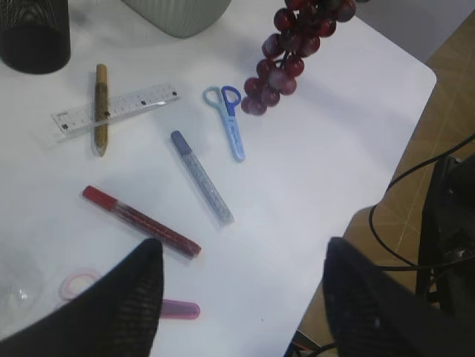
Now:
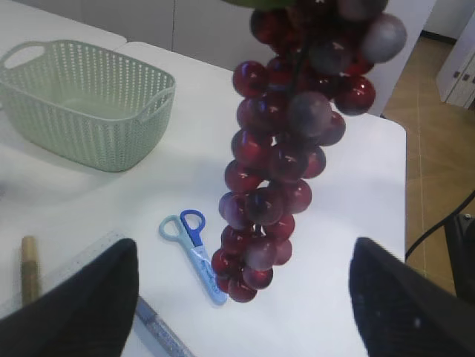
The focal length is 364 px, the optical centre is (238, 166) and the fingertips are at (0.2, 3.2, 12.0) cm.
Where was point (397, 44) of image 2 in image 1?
out of view
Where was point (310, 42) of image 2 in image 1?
out of view
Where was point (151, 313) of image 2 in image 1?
[187, 148]
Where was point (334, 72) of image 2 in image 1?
out of view
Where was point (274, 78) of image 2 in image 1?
out of view
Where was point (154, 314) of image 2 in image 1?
[190, 150]
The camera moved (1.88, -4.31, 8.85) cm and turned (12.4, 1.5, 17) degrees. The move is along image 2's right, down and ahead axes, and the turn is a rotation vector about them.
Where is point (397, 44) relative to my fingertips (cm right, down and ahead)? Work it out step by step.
Match in image 1: out of view, so can't triangulate
Depth by eye ≈ 13.8 cm
Right of the camera = (x − centre x) × depth ÷ focal length = (397 − 238) × 13.8 ÷ 364 = 6.0 cm
Down from the camera = (y − centre y) × depth ÷ focal length = (44 − 166) × 13.8 ÷ 364 = -4.6 cm
From the fingertips = (right, down, depth) − fingertips = (6.0, -4.6, 13.8) − (0.2, 3.2, 12.0) = (5.8, -7.8, 1.8) cm
Between the fingers? no
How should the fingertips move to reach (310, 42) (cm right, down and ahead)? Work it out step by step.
Match in image 1: out of view, so can't triangulate
Depth by eye ≈ 14.6 cm
Right of the camera = (x − centre x) × depth ÷ focal length = (310 − 238) × 14.6 ÷ 364 = 2.9 cm
Down from the camera = (y − centre y) × depth ÷ focal length = (42 − 166) × 14.6 ÷ 364 = -5.0 cm
From the fingertips = (right, down, depth) − fingertips = (2.9, -5.0, 14.6) − (0.2, 3.2, 12.0) = (2.7, -8.2, 2.6) cm
Between the fingers? no
